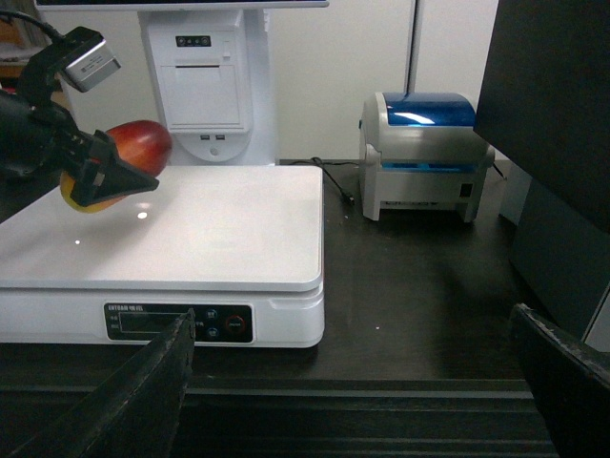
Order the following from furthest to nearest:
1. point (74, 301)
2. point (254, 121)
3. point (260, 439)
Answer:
point (254, 121) > point (260, 439) > point (74, 301)

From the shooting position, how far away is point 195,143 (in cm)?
61.9

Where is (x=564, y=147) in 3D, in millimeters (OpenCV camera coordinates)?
(201, -71, 300)

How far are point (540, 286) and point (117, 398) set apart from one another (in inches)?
18.31

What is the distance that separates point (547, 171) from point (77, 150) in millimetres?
381

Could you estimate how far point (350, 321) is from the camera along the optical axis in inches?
16.11

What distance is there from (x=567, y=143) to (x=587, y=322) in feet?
0.544

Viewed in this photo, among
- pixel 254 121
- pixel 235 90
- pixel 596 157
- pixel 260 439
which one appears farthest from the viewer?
pixel 254 121

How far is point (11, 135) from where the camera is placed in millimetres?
268

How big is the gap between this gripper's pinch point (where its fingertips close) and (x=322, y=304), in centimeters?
25.9

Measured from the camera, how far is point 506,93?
0.398m

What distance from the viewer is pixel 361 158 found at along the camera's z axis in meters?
0.617

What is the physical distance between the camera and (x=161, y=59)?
0.537 meters

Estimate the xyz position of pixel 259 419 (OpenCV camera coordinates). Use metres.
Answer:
(-0.049, 0.174, 0.362)

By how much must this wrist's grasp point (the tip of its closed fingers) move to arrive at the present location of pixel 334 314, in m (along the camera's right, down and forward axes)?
(0.016, 0.062, 0.317)

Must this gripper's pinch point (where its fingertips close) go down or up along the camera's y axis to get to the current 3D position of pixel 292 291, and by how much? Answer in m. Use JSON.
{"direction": "down", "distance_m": 0.024}

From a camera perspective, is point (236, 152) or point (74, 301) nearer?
point (74, 301)

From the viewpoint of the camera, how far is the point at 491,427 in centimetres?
36.5

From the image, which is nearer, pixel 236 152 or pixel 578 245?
pixel 578 245

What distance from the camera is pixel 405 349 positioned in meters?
0.375

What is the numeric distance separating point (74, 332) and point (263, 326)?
175 mm

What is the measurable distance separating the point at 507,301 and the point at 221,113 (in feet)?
1.524

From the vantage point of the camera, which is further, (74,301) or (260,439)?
(260,439)

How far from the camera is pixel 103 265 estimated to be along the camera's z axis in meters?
0.346

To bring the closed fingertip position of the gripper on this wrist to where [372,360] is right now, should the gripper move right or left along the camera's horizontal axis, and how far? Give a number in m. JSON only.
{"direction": "right", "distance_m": 0.049}

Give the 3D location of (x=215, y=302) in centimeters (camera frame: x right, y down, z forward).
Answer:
(-8.3, 5.8, 33.2)

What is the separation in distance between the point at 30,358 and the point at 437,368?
389 mm
